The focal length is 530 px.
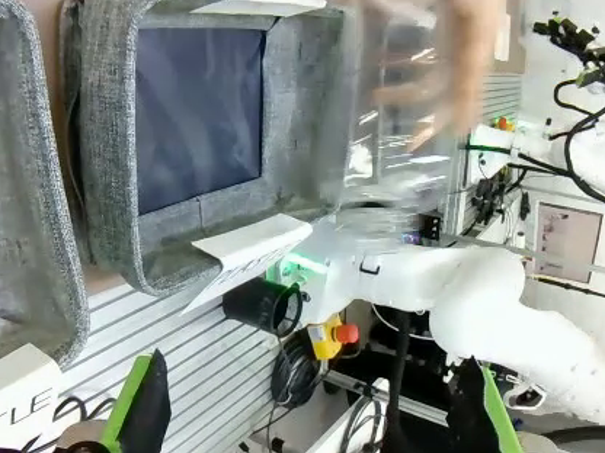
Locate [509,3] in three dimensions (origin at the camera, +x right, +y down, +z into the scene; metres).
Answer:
(0.884, -0.946, 1.988)

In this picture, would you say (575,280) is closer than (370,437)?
No

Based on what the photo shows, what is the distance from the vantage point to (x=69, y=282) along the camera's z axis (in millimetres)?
294

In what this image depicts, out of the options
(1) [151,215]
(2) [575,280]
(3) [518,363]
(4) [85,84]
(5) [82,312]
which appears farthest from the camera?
(2) [575,280]

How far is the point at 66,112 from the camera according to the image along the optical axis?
363 millimetres

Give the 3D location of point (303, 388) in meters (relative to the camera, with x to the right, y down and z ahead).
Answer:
(0.004, 0.335, 1.057)

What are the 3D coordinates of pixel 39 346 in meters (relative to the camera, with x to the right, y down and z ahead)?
(-0.172, 0.078, 0.310)

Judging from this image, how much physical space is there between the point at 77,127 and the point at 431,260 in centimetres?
61.0

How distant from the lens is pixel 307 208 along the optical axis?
1.886 feet

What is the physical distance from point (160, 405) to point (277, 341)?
34.17 inches

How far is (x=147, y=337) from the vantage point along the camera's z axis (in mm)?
694

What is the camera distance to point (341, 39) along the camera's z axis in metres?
0.516

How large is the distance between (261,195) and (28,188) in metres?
0.309

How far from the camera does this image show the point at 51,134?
0.266m

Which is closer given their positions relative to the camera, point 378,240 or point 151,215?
point 151,215

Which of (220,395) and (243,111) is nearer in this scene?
(243,111)

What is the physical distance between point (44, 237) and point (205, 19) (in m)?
0.256

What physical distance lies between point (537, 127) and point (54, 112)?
95.64 inches

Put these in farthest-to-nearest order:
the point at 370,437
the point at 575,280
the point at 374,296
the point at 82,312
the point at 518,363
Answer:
the point at 575,280 → the point at 370,437 → the point at 374,296 → the point at 518,363 → the point at 82,312

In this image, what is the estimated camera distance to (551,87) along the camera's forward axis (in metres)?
2.547

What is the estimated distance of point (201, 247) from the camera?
1.474 ft

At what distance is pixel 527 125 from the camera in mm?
2324

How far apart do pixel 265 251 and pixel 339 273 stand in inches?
15.76
